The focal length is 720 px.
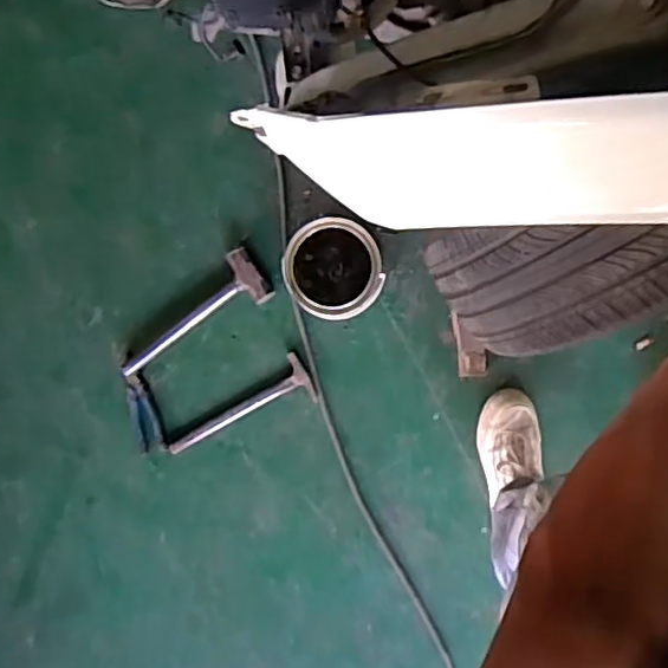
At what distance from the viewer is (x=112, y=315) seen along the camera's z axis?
1.37m

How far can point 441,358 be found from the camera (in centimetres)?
133.9

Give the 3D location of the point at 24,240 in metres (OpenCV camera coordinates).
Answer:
(-0.614, -0.185, 1.418)

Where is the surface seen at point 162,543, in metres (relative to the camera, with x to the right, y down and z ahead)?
(-0.331, 0.404, 1.387)

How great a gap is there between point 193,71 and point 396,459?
2.683 ft

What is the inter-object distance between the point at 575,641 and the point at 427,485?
104.1cm

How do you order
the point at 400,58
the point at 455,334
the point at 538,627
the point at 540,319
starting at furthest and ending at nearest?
the point at 455,334
the point at 540,319
the point at 400,58
the point at 538,627

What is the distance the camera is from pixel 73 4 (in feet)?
4.57

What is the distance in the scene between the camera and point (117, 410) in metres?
1.38

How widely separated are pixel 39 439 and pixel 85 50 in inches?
29.89

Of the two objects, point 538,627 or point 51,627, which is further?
point 51,627

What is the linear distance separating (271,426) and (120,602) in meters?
0.46

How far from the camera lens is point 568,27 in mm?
500

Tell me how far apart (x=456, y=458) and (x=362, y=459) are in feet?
0.58

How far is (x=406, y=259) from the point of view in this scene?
1339 mm

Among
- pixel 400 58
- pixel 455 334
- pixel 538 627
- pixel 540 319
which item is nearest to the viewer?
pixel 538 627

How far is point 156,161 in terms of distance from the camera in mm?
1363

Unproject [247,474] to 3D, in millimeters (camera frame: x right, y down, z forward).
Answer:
(-165, 268, 1367)

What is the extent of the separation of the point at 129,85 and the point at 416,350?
28.92 inches

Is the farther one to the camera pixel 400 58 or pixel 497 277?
pixel 497 277

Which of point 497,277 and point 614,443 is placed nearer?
point 614,443

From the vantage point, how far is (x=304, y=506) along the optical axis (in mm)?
1356

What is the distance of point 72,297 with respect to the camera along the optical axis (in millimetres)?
1396
